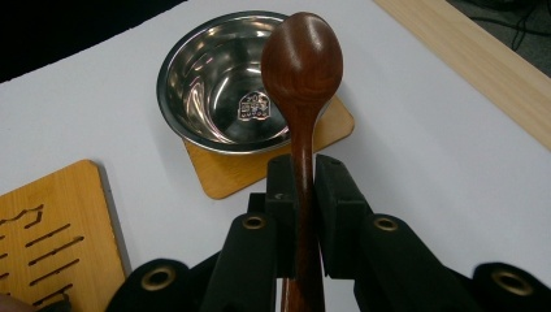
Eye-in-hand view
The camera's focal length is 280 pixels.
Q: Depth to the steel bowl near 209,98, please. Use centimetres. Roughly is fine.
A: Depth: 26 cm.
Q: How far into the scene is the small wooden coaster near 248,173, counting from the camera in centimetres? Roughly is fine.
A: The depth is 23 cm.
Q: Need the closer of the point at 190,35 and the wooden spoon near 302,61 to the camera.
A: The wooden spoon near 302,61, I think.
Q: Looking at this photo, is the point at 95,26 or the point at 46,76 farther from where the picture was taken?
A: The point at 95,26 sits farther back.
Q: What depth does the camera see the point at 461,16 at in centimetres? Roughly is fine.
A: I'd say 32 cm.
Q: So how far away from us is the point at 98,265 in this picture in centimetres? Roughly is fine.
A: Around 20 cm.
